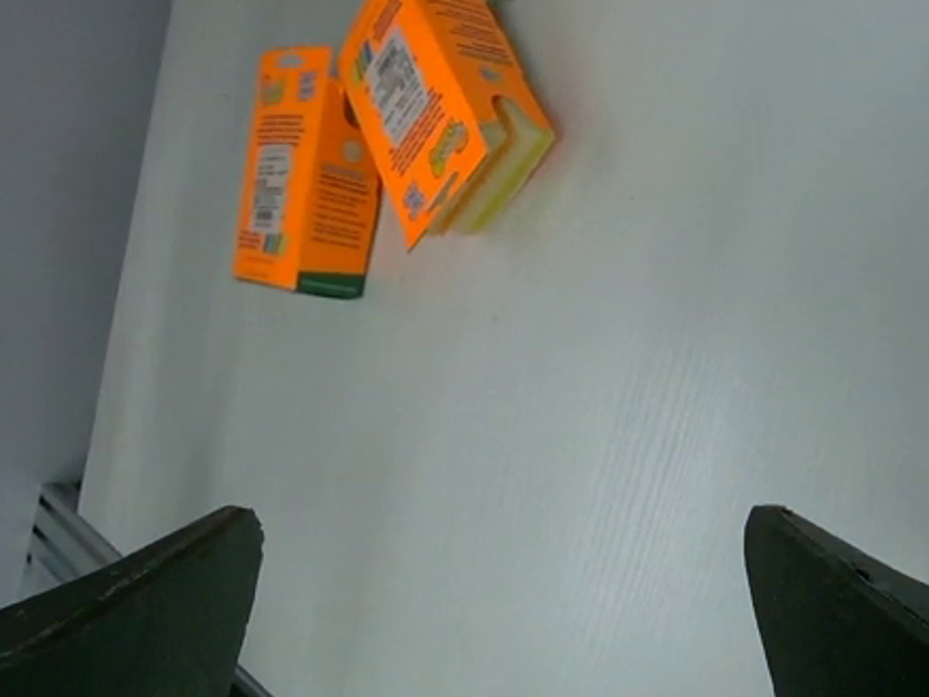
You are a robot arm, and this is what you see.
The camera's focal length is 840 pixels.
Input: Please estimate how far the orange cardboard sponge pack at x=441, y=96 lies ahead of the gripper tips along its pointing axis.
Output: 261 millimeters
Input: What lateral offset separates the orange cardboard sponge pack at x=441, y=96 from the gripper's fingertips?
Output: 30 millimeters left
